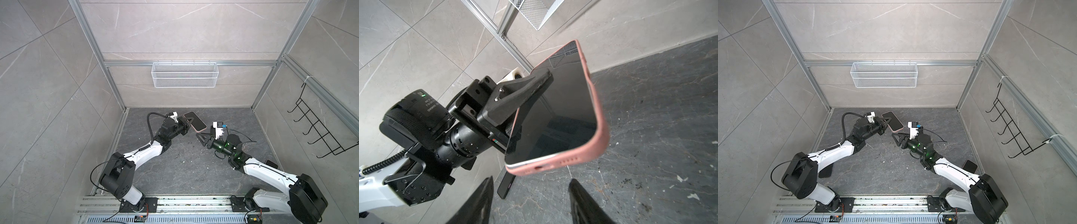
How should the TCP move vertically in its camera image, up or down, to point straight at the pink case at [601, 136]? Answer: up
Determine whether the pink case at [601, 136] is positioned to the right of the gripper in the frame. Answer yes or no. Answer: yes
what is distance of the pink case at [601, 136] to the camera
I need it in inches. Roughly is fine. Answer: 2 in
